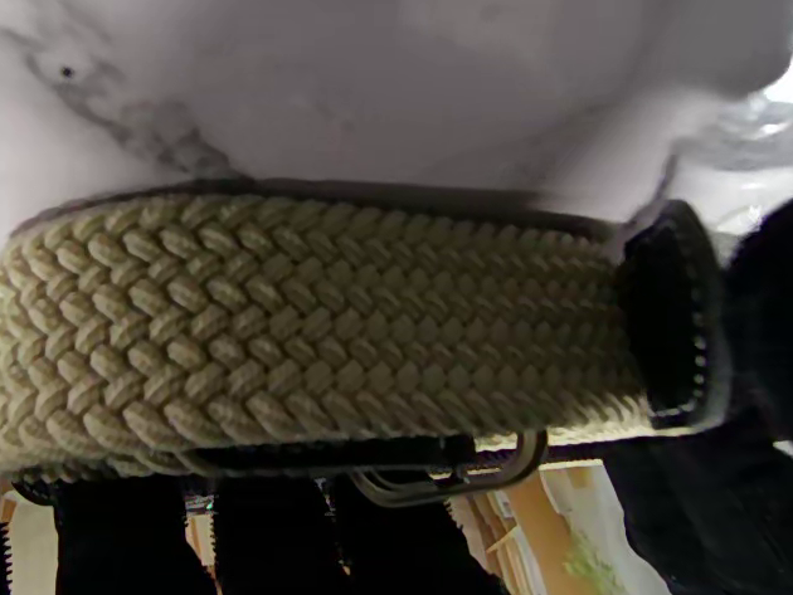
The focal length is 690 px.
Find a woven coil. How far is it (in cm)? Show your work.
Position in the image: (217, 318)
Edge pixels: (298, 199), (312, 439)
Apparent size = sqrt((312 - 298)^2 + (439 - 199)^2) = 240 px
Physical size: about 2.6 cm
Depth = focal length * physical size / apparent size = 690 * 2.6 / 240 = 7.5 cm
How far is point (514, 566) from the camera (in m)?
0.925
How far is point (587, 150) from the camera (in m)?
0.093
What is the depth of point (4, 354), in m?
0.080
